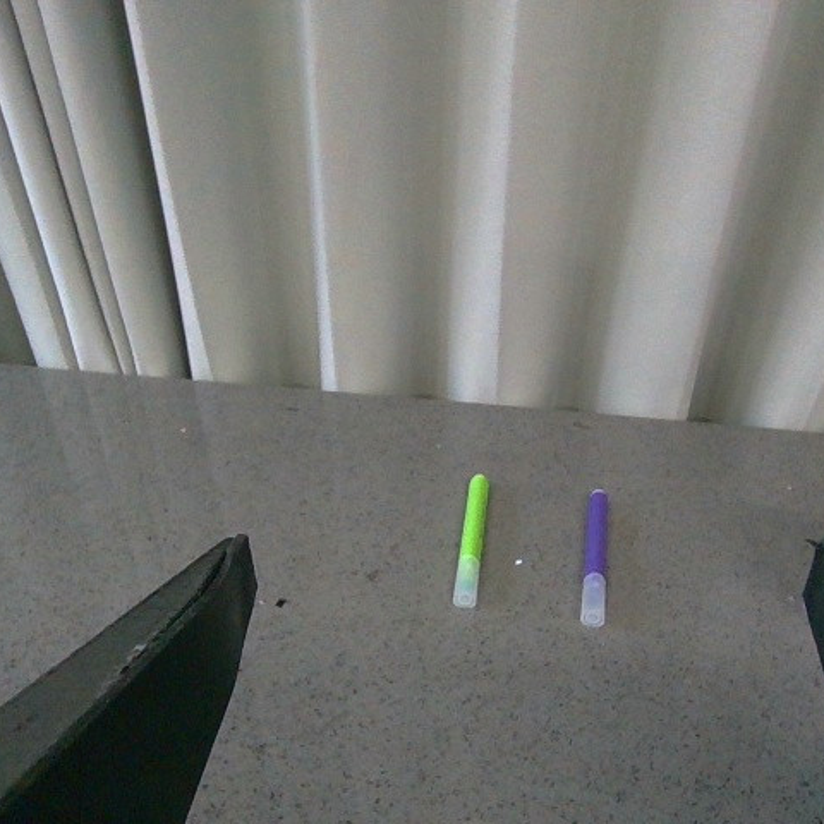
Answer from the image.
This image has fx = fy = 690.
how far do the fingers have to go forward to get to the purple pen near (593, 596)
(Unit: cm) 25.9
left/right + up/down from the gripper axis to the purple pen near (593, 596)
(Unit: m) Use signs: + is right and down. [0.080, 0.259]
